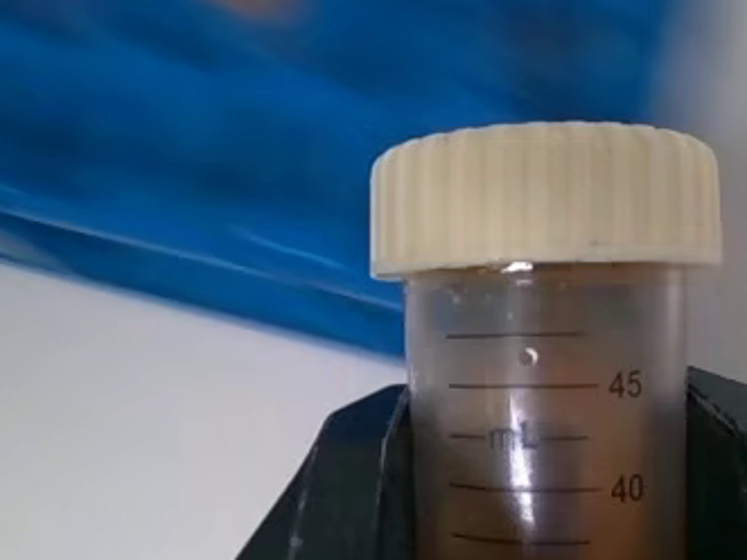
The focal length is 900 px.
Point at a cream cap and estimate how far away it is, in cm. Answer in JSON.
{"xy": [535, 193], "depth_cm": 7.7}
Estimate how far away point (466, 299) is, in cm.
8.1
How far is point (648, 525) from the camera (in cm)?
7.9
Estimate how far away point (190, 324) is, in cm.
19.6
